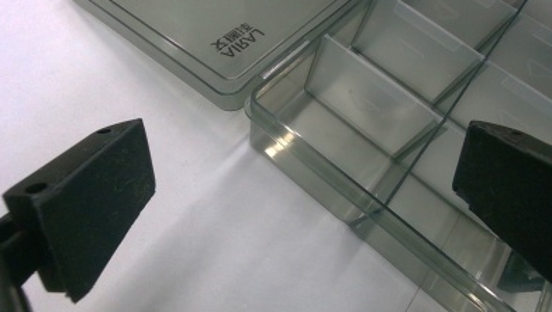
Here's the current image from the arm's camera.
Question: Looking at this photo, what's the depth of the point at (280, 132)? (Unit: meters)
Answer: 0.116

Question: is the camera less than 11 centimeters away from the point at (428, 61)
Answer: No.

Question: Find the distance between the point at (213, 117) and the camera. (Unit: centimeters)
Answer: 15.9

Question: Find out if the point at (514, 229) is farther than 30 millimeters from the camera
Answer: Yes.

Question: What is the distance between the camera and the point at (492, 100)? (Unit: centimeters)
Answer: 15.2

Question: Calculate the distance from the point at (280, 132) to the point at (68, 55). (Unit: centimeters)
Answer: 12.9

